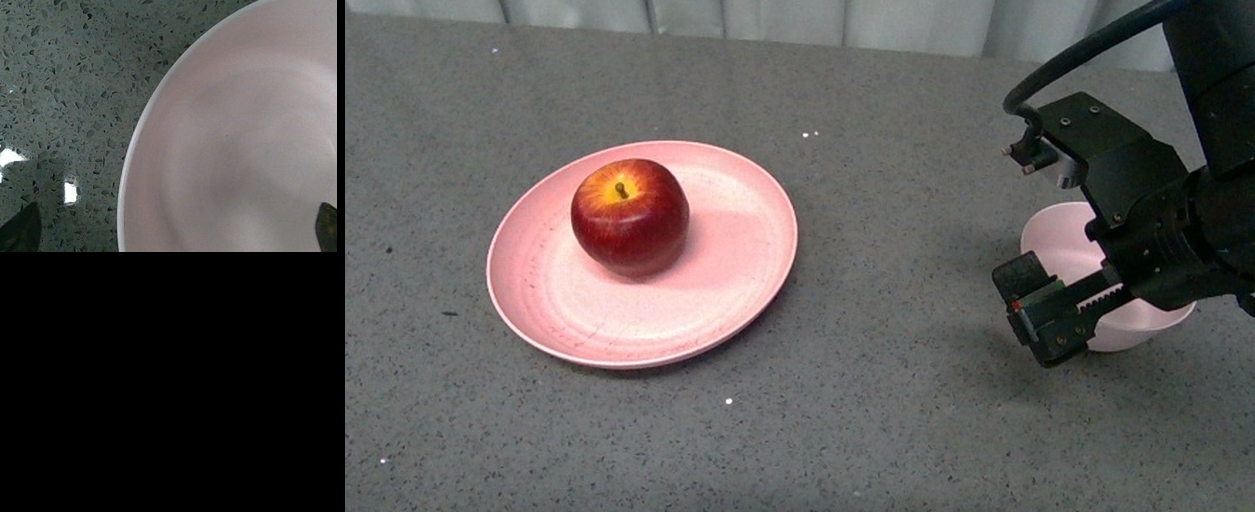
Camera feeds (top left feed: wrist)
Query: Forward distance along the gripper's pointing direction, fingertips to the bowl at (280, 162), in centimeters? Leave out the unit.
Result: 3.6
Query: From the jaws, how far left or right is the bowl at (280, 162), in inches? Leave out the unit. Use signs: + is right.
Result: 1.7
